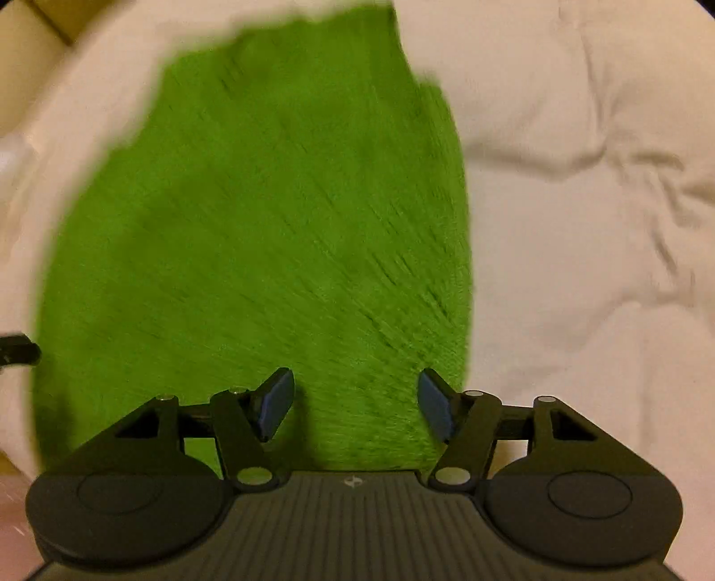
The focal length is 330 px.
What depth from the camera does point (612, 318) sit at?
18.9cm

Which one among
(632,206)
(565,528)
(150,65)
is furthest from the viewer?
(150,65)

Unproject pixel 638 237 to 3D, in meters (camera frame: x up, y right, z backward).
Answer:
(0.057, 0.224, -0.190)

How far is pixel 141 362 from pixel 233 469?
0.614 feet

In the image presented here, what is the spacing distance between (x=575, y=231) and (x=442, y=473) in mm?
216

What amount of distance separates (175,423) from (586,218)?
0.27m

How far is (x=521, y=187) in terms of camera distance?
20.6cm

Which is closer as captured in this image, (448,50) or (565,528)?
(565,528)

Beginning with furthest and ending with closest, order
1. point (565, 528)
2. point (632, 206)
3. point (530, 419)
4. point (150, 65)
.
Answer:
point (150, 65) → point (632, 206) → point (530, 419) → point (565, 528)

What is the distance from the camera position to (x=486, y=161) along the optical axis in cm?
21.1

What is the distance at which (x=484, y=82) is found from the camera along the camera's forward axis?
0.21 meters

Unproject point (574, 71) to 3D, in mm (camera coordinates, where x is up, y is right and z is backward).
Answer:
(231, 209, -207)

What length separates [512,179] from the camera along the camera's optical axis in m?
0.21

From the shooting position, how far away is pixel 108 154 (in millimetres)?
236

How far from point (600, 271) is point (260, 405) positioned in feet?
0.77

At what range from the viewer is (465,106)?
0.21 m

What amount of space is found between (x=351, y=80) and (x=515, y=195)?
153mm

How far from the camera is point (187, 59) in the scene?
24.2 centimetres

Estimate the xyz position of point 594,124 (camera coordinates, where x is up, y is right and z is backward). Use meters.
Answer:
(0.160, 0.205, -0.200)

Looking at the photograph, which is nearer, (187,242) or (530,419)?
(530,419)

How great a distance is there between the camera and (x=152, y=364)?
194mm

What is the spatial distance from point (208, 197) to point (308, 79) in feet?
0.41

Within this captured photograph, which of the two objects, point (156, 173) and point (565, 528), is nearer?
point (565, 528)
